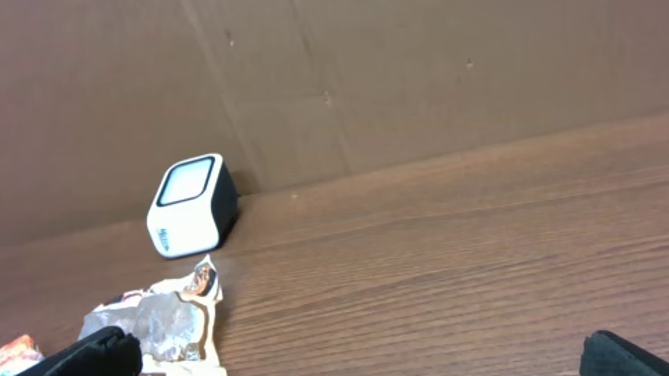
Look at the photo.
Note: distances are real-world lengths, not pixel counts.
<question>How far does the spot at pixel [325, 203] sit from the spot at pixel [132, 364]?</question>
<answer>~50 cm</answer>
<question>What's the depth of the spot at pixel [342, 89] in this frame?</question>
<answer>~60 cm</answer>
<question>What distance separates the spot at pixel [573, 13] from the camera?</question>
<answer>~50 cm</answer>
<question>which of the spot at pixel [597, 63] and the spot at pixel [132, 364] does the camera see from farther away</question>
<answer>the spot at pixel [597, 63]</answer>
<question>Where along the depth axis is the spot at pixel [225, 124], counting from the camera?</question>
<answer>~67 cm</answer>
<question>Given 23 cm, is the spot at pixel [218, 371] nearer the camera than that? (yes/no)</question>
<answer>no</answer>
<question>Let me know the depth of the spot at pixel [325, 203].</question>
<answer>~60 cm</answer>
